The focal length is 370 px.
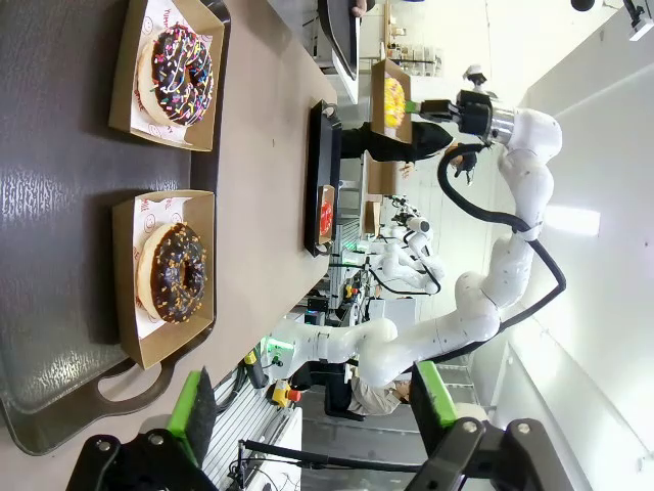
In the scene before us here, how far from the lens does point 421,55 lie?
4155mm

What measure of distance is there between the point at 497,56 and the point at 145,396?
487.5 cm

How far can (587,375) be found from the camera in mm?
2177

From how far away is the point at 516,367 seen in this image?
359.4 cm

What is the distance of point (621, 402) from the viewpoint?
167.6cm

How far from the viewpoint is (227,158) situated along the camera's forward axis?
0.465 metres

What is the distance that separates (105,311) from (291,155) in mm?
541

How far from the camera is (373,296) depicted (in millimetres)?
2996

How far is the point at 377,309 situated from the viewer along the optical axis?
9.310ft

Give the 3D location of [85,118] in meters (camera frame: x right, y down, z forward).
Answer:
(-0.178, -0.097, 0.220)

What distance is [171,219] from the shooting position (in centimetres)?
33.2

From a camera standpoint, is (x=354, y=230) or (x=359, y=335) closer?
(x=359, y=335)

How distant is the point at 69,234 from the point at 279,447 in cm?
70.2

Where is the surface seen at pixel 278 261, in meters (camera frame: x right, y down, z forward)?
(-0.094, 0.021, 0.714)

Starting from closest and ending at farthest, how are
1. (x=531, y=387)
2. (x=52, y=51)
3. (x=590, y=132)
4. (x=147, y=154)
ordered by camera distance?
(x=52, y=51)
(x=147, y=154)
(x=590, y=132)
(x=531, y=387)

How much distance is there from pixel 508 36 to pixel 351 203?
3.112 metres

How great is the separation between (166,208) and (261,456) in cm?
83.2

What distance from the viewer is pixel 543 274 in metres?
3.189

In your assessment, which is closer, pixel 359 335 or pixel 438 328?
pixel 438 328

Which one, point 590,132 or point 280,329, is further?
point 590,132

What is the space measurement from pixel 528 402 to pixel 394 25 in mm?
4700

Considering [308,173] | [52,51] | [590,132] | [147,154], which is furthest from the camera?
[590,132]

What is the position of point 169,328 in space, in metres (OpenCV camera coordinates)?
(-0.154, 0.077, 0.334)
